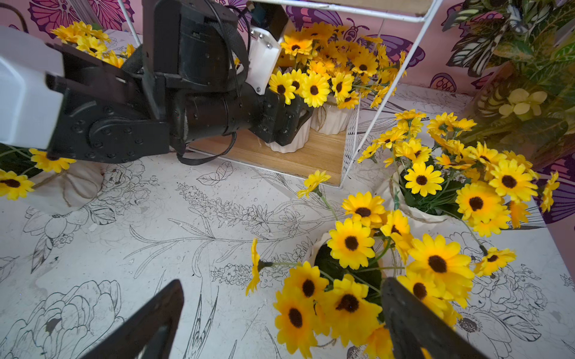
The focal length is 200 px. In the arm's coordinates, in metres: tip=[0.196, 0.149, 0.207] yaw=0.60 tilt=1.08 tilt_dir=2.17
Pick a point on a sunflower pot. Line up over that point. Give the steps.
Sunflower pot: pixel (66, 190)
Spot straight below the gripper: (283, 303)
Offset right in the image ≈ -0.319 m
Offset up in the image ≈ 0.138 m
Image right, in the arm's axes = (cos(yaw), sin(yaw)) = (cos(0.60), sin(0.60)) = (0.825, 0.565)
Image up, in the arm's axes = (-sin(yaw), cos(yaw)) = (-0.565, 0.825)
Move = offset right × image right + offset up × image up = -0.319 × (0.825, 0.565) + 0.138 × (-0.565, 0.825) = (-0.341, -0.066) m
New position = tip + move = (0.196, 0.149) + (-0.341, -0.066) = (-0.145, 0.083) m
Length of the move = √((-0.341)² + (-0.066)²) = 0.347 m
Already lined up (within 0.02 m)? 0.347 ≥ 0.02, so no
